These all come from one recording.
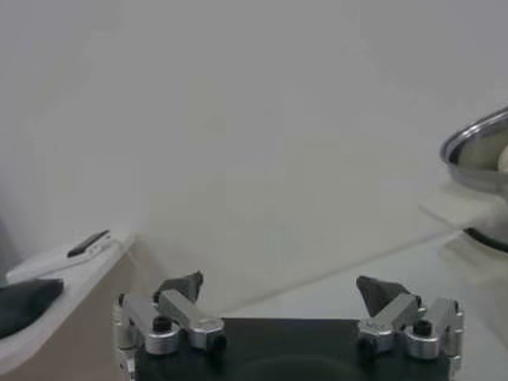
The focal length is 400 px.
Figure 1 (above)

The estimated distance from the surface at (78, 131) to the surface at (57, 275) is 240 mm.
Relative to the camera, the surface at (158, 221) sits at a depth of 706 mm.
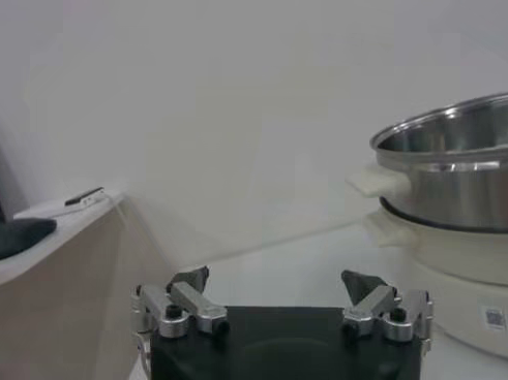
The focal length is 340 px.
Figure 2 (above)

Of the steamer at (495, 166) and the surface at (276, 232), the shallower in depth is the steamer at (495, 166).
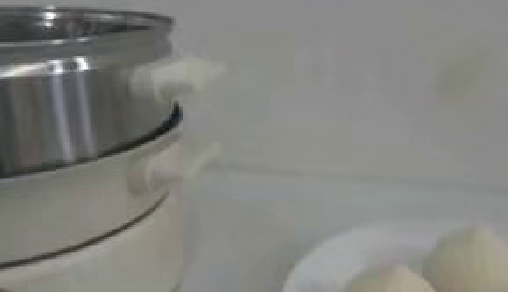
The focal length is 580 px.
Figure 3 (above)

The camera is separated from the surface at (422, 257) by 527 mm.
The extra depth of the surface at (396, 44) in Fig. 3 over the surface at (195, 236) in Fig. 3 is 91 mm.
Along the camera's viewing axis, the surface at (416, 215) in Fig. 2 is 343 mm out.
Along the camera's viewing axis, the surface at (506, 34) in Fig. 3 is 655 mm out.
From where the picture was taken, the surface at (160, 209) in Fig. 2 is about 735 mm away.
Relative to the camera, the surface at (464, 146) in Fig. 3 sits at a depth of 703 mm.
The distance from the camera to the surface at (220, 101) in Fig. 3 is 759 mm.
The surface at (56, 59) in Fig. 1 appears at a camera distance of 651 mm.
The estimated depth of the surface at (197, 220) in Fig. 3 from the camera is 635 mm.
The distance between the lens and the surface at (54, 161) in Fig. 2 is 720 mm.
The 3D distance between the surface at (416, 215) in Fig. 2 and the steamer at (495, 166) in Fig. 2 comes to 93 mm.
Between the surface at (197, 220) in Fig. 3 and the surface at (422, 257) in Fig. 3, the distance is 245 mm.
